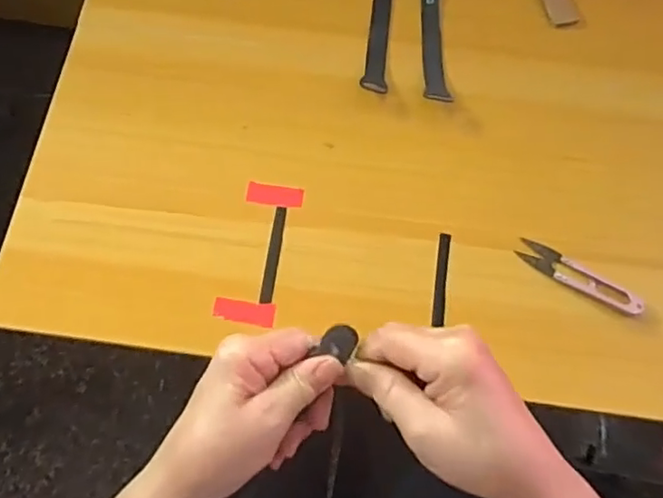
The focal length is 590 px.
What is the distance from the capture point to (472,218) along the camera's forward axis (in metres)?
0.52

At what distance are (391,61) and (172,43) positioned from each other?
0.696 ft

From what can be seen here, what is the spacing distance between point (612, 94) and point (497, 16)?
0.13 meters

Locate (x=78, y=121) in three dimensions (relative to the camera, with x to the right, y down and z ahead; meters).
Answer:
(-0.227, -0.115, 0.502)

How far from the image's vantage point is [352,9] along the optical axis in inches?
22.68

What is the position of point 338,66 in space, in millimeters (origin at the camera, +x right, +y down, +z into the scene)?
(7, -175, 548)

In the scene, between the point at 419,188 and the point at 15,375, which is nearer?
the point at 419,188

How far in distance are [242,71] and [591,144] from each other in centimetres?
32.8

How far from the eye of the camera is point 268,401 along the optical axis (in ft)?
1.09

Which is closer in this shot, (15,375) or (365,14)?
(365,14)

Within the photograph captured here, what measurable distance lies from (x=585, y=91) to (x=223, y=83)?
342 millimetres

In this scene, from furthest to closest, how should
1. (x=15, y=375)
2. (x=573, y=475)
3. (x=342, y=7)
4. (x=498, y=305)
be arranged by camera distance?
(x=15, y=375) > (x=342, y=7) > (x=498, y=305) > (x=573, y=475)

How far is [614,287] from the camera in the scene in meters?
0.51

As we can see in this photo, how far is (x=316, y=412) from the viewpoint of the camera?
0.37 metres

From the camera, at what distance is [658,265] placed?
20.69 inches

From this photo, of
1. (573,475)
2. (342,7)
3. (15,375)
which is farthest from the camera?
(15,375)

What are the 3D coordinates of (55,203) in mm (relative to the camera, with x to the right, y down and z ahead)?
(-234, -39, 480)

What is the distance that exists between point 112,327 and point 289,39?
311 millimetres

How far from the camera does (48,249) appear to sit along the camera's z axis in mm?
473

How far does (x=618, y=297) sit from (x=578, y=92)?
196 millimetres

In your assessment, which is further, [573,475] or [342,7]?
[342,7]

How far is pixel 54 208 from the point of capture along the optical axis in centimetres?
47.9

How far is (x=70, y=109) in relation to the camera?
504 millimetres
